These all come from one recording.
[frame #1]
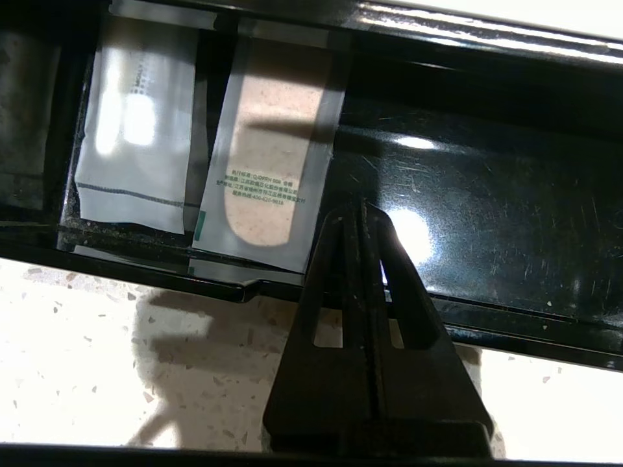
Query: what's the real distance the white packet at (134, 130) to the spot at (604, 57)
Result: That's roughly 12.8 centimetres.
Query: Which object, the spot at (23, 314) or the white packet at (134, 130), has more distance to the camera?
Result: The spot at (23, 314) is the more distant one.
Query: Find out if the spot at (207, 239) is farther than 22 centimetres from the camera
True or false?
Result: false
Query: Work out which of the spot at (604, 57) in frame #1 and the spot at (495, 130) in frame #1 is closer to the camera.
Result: The spot at (604, 57) in frame #1 is closer.
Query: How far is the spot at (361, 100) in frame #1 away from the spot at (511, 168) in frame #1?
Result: My estimate is 5.7 centimetres.
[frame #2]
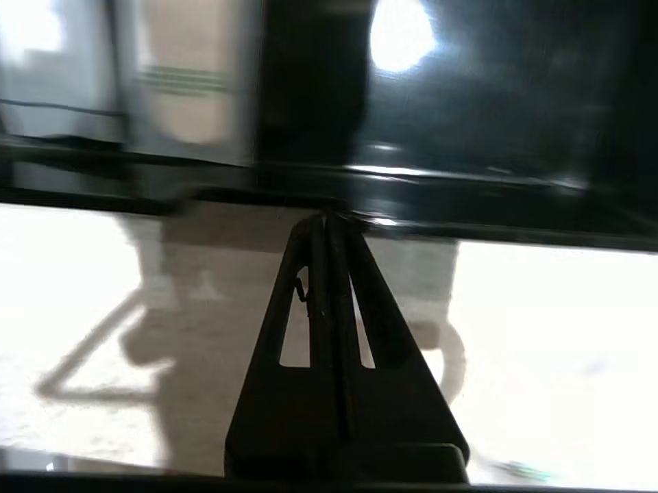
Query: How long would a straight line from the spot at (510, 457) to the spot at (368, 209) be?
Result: They're about 12.8 centimetres apart.
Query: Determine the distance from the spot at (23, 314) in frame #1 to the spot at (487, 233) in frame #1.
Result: Approximately 17.5 centimetres.
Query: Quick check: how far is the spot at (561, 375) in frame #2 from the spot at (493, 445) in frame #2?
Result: Straight line: 4.1 centimetres.
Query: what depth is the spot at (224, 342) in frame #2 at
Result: It's about 17.6 centimetres away.
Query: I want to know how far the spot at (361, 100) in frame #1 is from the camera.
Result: 14.8 centimetres.
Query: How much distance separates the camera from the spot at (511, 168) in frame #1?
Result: Close to 14.4 centimetres.
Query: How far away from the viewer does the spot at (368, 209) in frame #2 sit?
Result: It's about 14.3 centimetres away.
